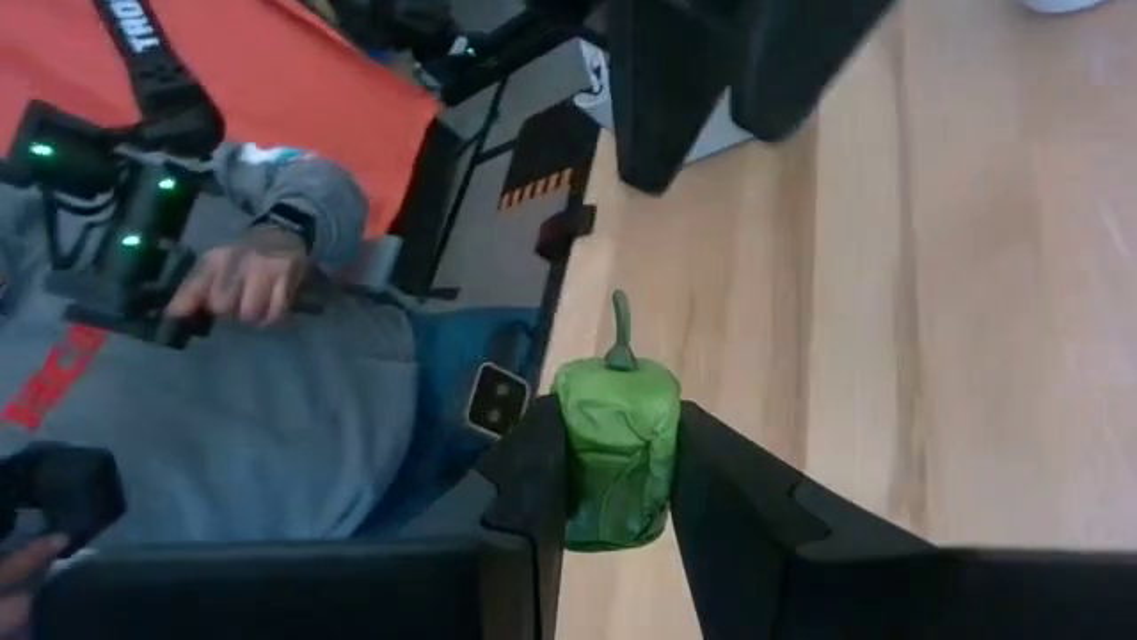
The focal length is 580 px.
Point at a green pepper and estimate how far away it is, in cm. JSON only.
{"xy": [617, 390], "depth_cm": 9.7}
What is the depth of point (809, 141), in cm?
34.1
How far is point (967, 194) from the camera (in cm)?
26.6
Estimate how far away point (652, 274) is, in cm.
37.4
